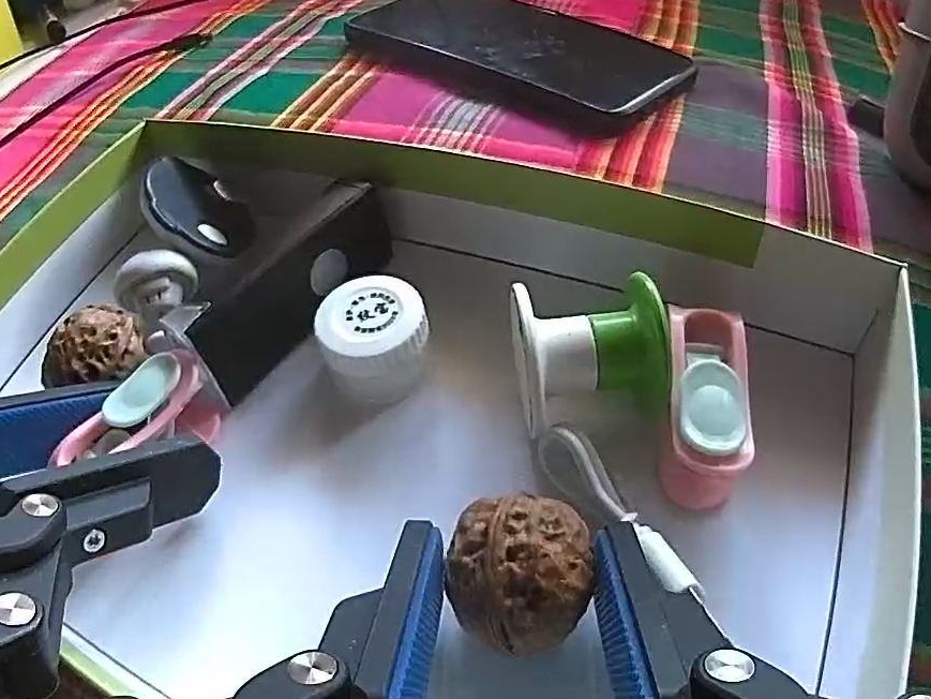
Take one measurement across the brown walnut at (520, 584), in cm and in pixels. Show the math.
Actual size ≈ 2.9 cm
Opposite edges: (520, 492), (520, 656)
Size in pixels = 656 - 492 = 164 px
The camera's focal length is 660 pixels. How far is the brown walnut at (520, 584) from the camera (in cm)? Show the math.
Depth = focal length · actual size / size in pixels = 660 · 2.9 / 164 = 11.7 cm
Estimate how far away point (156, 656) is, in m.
0.119
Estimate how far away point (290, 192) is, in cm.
19.3
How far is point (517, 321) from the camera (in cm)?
13.8
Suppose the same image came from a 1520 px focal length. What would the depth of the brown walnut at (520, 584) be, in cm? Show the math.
Depth = focal length · actual size / size in pixels = 1520 · 2.9 / 164 = 26.9 cm
